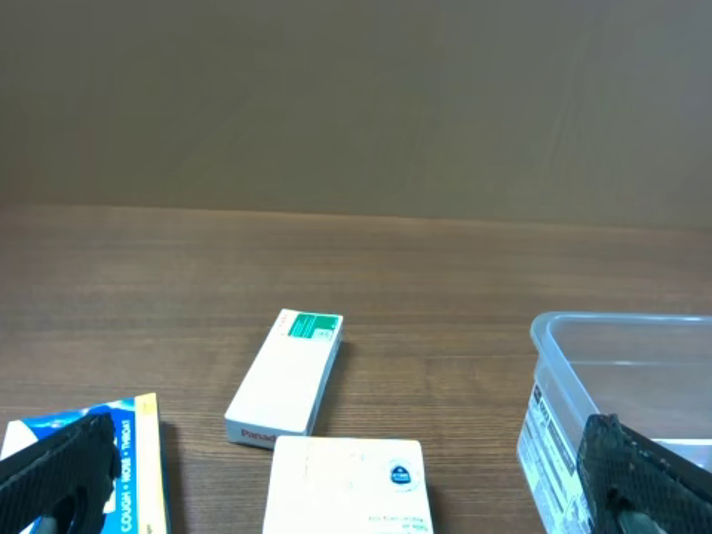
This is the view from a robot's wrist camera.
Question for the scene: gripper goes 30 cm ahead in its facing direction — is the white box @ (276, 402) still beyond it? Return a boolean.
False
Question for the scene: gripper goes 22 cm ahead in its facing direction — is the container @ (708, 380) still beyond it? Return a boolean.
False
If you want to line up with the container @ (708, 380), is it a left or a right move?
right
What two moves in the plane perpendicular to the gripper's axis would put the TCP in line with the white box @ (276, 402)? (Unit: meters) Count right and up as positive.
-0.046, -0.135
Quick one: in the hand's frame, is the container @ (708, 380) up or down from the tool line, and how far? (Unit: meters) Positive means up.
-0.121
